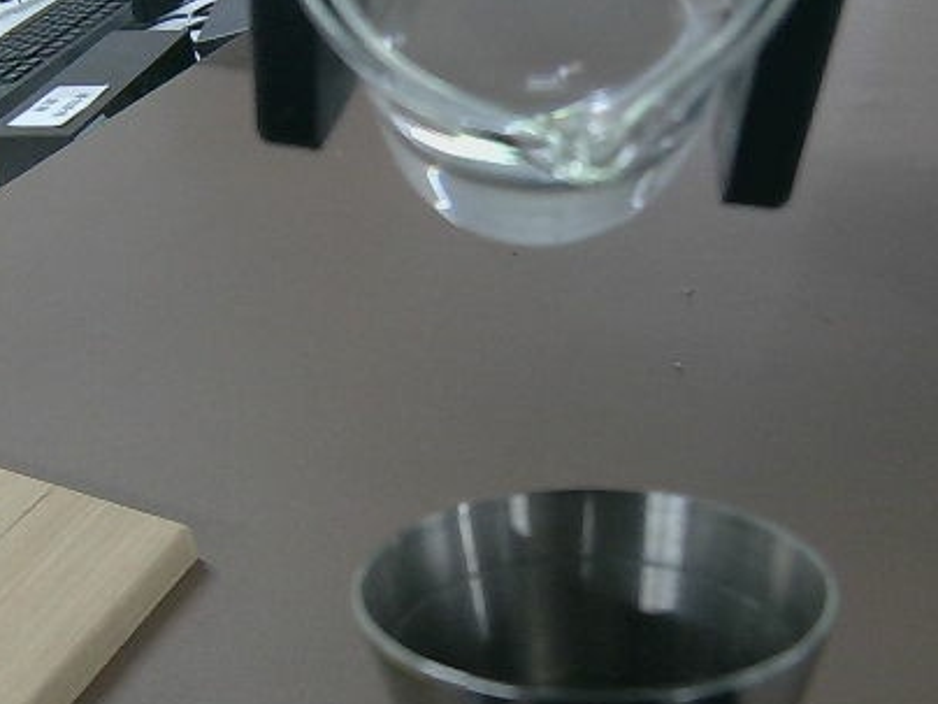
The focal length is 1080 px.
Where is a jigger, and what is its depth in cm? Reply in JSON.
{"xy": [595, 651], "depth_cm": 13.1}
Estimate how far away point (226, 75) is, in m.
0.796
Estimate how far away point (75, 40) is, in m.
1.119
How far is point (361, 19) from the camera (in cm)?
14.0
